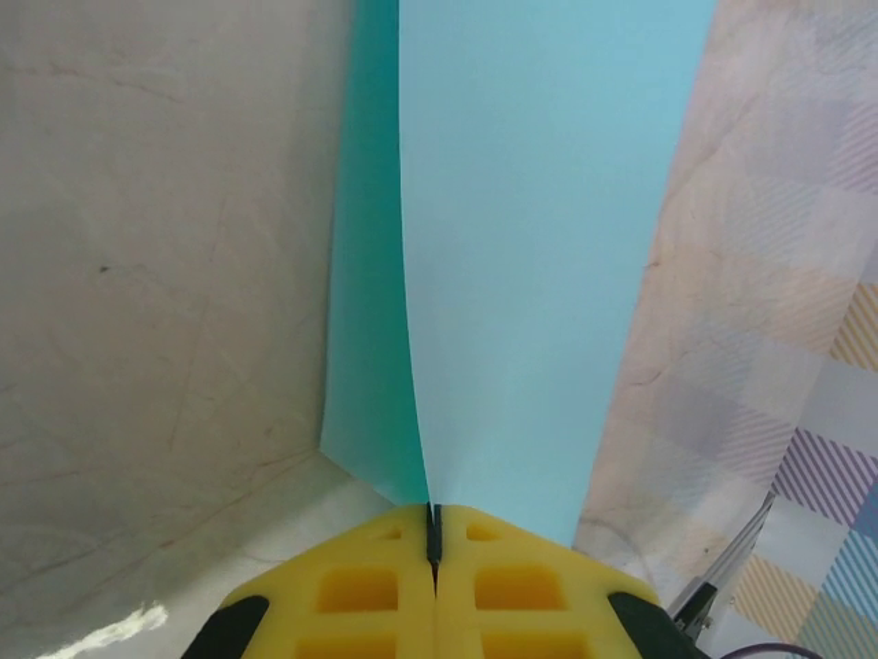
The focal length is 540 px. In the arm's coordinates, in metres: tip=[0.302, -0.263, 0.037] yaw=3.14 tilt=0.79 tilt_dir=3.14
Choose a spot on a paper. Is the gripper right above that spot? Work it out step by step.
Paper: at (535, 247)
Going straight down, the gripper lands at: (369, 485)
Offset right in the picture ~ 0.048 m
Offset up in the picture ~ 0.037 m
Picture right, in the arm's axes = (cos(yaw), sin(yaw)) = (cos(3.14), sin(3.14)) = (-1.000, 0.002)
Picture up, in the arm's axes = (-sin(yaw), cos(yaw)) = (-0.002, -1.000)
Move = offset right * picture right + offset up * picture up = 0.048 * (-1.000, 0.002) + 0.037 * (-0.002, -1.000) = (-0.048, -0.037) m
Goal = tip + move = (0.302, -0.263) + (-0.048, -0.037) = (0.254, -0.300) m
Length of the move = sqrt((-0.048)**2 + (-0.037)**2) = 0.061 m
Lined up (within 0.02 m)? 0.061 >= 0.02, so no
